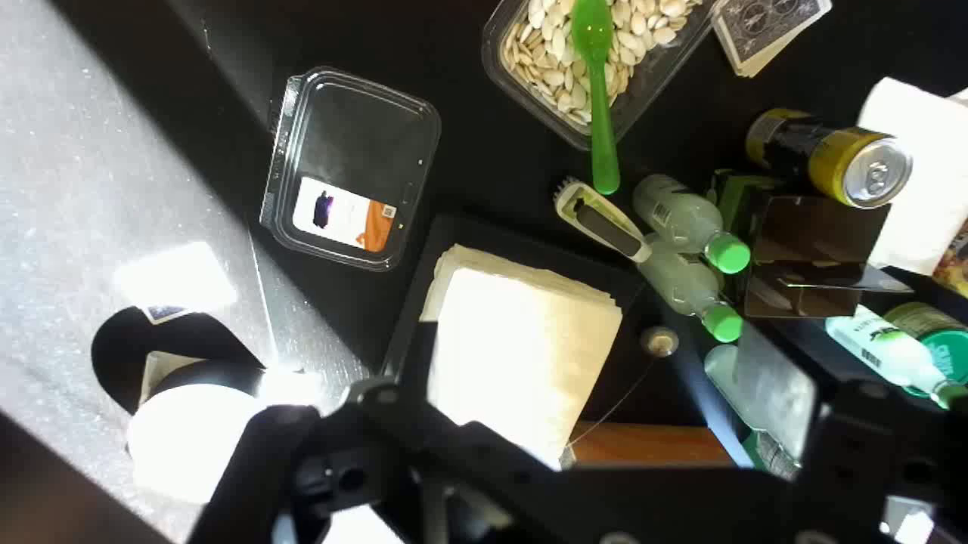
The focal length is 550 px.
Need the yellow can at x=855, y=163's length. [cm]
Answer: 14.3 centimeters
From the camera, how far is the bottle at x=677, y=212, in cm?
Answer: 47.2 centimeters
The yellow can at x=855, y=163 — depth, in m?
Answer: 0.416 meters
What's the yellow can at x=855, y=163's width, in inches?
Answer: 1.9 inches
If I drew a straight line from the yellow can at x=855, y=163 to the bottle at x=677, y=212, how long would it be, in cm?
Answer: 13.1 centimeters
